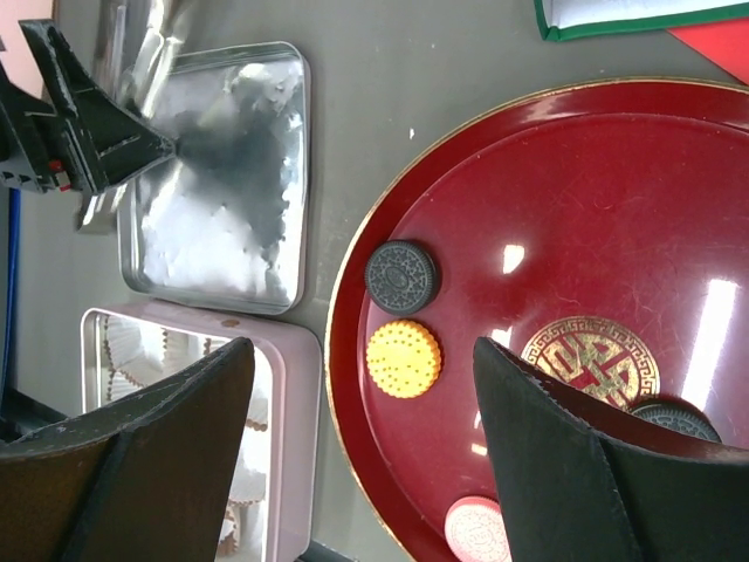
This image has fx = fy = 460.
the black round @ [402, 272] sideways distance from gripper - right by 20 millimetres
finger-to-orange cookie @ [404, 360] gap - 136 millimetres
gripper advance needed to reach the black round @ [402, 272] - 101 millimetres
